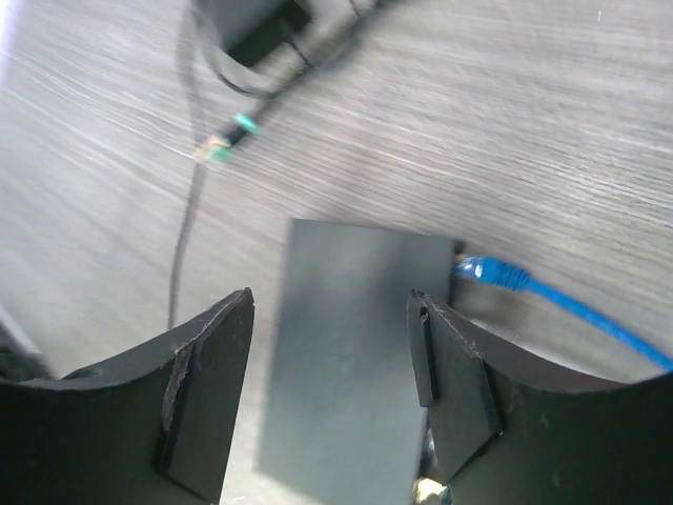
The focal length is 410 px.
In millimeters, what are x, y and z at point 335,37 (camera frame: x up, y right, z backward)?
(140, -1, -266)

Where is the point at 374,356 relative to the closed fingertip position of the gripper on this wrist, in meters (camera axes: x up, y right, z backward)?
(-0.037, 0.022, -0.067)

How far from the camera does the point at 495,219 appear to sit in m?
0.214

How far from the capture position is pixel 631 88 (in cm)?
18.8

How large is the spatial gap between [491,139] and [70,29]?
1.467 ft

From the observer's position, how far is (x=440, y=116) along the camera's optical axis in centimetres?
23.1

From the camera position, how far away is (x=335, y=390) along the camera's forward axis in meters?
0.226

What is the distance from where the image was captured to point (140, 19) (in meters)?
0.368

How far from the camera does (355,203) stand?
254mm

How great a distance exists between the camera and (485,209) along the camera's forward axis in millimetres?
217

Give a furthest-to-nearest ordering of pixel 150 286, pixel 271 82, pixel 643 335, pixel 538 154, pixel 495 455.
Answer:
pixel 150 286 > pixel 271 82 > pixel 538 154 > pixel 643 335 > pixel 495 455

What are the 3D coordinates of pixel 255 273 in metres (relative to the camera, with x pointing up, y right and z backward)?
(-0.015, -0.058, -0.290)

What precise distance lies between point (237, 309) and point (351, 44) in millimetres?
206

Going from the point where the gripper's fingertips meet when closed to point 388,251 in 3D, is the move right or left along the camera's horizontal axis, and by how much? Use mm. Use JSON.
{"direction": "right", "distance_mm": 29}

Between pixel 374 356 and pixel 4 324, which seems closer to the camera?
pixel 374 356

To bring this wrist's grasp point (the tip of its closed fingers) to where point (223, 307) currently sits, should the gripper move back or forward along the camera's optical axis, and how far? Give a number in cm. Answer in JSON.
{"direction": "back", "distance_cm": 3.1}

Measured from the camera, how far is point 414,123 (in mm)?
238

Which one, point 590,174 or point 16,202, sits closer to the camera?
point 590,174

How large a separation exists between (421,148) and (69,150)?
36.9cm

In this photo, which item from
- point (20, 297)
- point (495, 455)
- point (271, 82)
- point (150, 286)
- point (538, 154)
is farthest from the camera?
point (20, 297)

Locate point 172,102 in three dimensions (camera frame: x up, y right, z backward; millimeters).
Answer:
(124, -137, -340)

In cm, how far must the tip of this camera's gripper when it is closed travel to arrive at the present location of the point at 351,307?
7.6

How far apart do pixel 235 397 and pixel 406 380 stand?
0.109m

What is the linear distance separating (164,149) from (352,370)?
0.807ft

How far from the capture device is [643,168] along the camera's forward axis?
0.605 feet

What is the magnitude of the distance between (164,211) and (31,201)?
0.731 ft

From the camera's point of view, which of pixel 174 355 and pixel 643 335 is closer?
pixel 174 355
